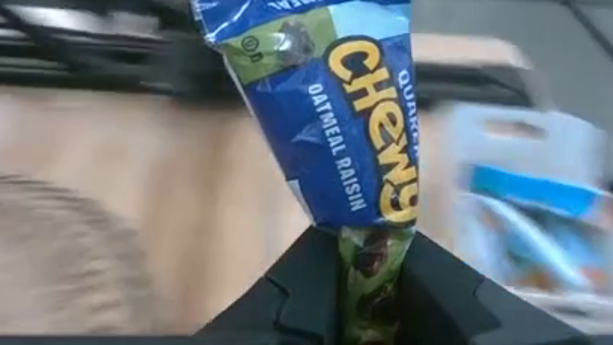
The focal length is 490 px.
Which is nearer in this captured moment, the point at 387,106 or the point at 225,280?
the point at 387,106

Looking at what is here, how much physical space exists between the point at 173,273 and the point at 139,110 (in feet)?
0.716

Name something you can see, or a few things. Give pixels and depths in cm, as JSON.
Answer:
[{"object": "blue foil-wrapped chewy granola bar", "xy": [324, 88], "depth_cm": 7.9}]

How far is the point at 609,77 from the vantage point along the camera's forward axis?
2.230m

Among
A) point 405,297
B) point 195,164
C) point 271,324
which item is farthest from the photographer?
point 195,164

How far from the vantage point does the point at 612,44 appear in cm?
244.0

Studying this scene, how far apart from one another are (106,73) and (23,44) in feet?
0.392

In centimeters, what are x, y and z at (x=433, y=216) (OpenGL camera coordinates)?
(11.9, -4.1, -46.1)

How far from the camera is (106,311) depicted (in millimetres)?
358

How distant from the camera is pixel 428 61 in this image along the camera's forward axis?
0.648 meters

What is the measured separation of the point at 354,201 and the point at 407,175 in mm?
10

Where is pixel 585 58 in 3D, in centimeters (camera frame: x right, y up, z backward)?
(136.7, 56.2, -234.5)

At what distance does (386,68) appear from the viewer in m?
0.081

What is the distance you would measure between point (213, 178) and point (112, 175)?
94 mm

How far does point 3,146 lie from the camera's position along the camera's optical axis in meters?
0.474

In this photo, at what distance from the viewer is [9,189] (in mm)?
429

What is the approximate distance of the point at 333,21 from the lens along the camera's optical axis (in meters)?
0.079

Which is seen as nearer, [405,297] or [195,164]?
[405,297]
